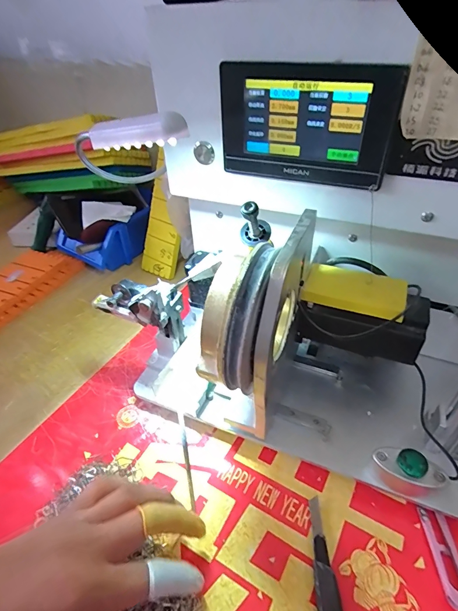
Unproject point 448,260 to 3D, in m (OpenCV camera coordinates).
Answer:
(0.218, -0.044, 0.353)

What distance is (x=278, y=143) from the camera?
29.6 centimetres

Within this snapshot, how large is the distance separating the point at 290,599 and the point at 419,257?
1.063 ft

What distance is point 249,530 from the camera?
308 millimetres

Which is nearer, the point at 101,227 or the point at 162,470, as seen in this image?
the point at 162,470

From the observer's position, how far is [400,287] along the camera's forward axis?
33.1 centimetres

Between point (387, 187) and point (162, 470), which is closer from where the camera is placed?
point (387, 187)

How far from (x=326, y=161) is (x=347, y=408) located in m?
0.246

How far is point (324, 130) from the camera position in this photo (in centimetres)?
27.6

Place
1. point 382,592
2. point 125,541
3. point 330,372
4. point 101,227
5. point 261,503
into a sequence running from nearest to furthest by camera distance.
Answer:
point 125,541, point 382,592, point 261,503, point 330,372, point 101,227

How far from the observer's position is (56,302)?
56.5 centimetres

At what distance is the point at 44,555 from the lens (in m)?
0.234

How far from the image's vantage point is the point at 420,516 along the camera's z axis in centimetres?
30.7

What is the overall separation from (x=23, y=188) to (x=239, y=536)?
86.4 cm

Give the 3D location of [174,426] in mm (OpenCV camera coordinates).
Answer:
(-58, 130, 381)

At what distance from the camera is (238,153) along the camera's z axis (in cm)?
31.4

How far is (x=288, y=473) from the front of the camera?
0.343m

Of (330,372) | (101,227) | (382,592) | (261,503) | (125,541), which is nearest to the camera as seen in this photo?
(125,541)

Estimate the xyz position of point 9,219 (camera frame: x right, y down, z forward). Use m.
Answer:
(-0.542, -0.213, 0.878)

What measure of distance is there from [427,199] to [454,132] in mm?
50

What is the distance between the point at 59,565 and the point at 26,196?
0.780 metres

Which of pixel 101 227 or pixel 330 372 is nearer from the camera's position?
pixel 330 372

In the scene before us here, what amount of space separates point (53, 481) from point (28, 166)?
26.02 inches
